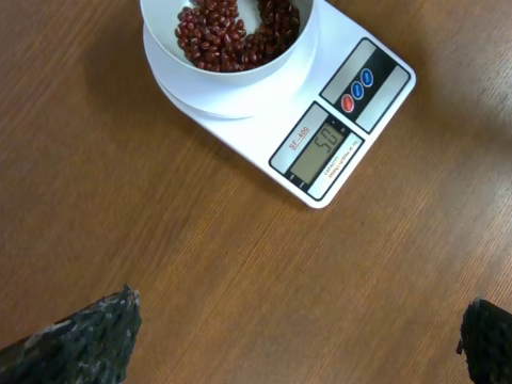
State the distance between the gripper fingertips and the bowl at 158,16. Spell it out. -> Twenty-five centimetres.
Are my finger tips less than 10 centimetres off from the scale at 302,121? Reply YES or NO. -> NO.
